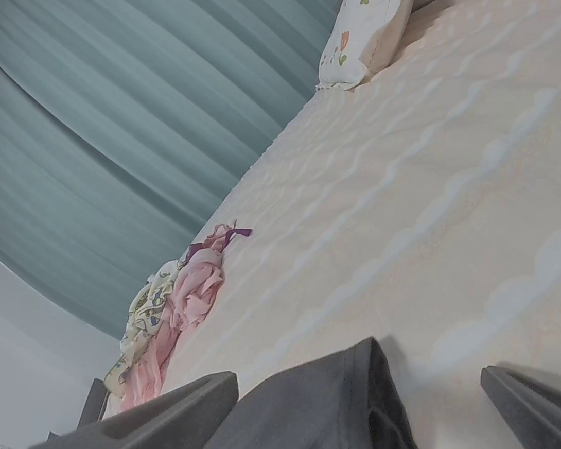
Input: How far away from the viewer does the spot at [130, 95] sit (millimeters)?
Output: 1434 mm
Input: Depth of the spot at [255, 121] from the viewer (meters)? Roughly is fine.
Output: 1.50 m
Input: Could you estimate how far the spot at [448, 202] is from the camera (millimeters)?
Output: 138 mm
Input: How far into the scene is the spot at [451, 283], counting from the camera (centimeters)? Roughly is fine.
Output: 11 cm
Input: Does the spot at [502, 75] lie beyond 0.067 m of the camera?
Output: yes
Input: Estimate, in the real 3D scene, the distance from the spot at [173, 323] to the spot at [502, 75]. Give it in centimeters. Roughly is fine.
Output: 61 cm
